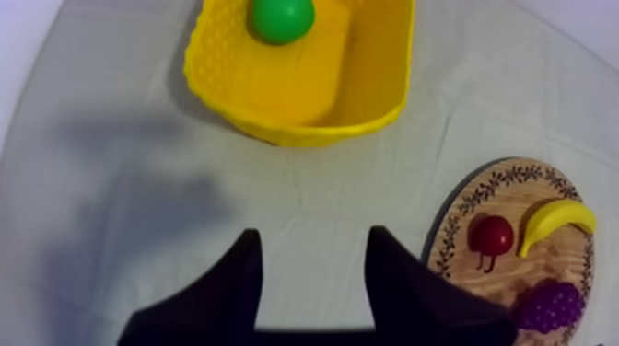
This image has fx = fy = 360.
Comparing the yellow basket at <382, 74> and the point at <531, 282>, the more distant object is the point at <531, 282>.
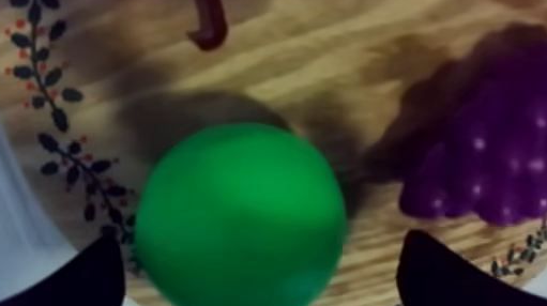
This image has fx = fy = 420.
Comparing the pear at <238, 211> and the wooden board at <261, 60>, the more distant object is the wooden board.
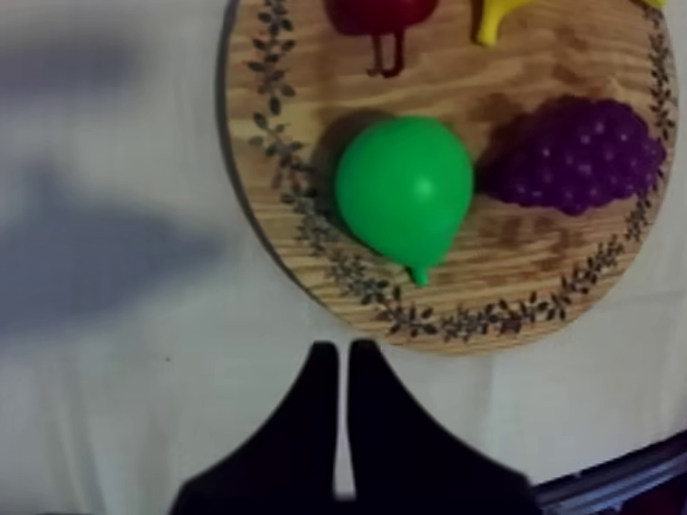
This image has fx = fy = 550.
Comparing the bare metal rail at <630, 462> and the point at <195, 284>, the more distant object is the bare metal rail at <630, 462>.
